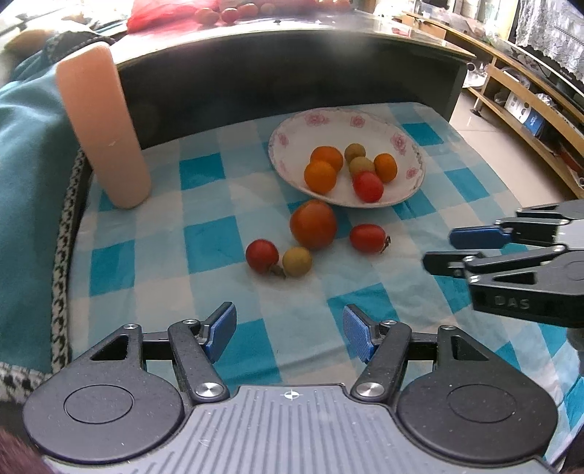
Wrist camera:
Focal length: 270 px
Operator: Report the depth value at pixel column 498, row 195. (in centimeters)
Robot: 31cm
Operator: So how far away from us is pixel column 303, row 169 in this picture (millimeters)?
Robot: 303mm
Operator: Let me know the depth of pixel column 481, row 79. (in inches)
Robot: 37in
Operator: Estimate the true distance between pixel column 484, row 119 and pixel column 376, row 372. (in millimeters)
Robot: 1573mm
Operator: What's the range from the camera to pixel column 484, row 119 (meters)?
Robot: 1.06m
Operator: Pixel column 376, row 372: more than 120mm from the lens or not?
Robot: no
